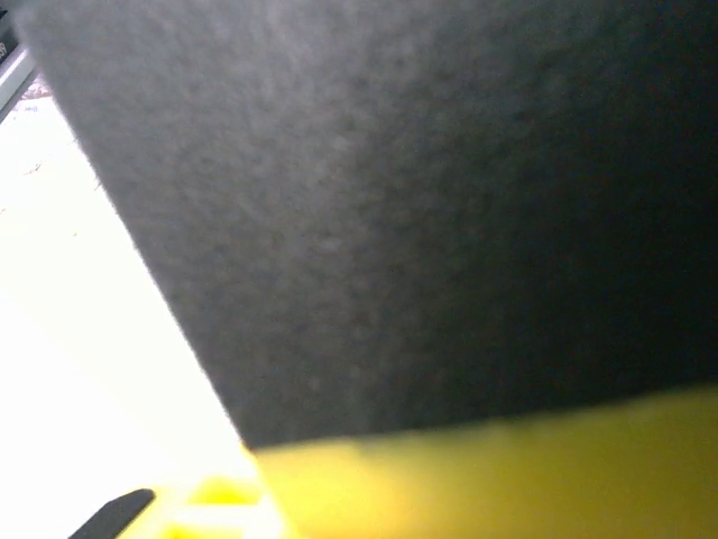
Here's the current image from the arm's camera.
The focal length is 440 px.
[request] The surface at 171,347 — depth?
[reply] 16.0 cm.
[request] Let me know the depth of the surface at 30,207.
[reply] Somewhere near 20.4 cm.
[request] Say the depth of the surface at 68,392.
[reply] It's roughly 15.2 cm from the lens.
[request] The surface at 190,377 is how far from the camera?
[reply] That's 15.3 cm.
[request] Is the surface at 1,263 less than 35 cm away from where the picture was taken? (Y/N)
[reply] Y
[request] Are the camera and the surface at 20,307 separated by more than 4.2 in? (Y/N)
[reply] Y
